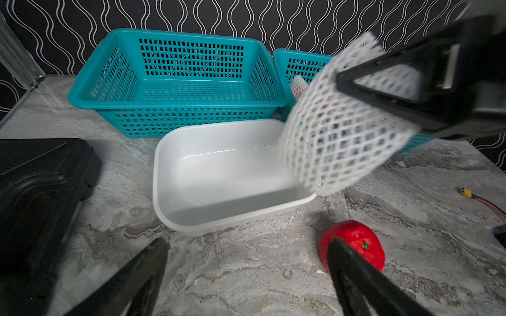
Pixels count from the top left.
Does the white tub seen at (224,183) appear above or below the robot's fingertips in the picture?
above
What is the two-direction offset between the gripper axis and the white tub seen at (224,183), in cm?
4.5 cm left, 10.6 cm down
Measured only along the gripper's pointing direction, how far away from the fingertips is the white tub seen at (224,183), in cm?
about 19.4 cm
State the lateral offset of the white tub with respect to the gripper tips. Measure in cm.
4.5 cm left
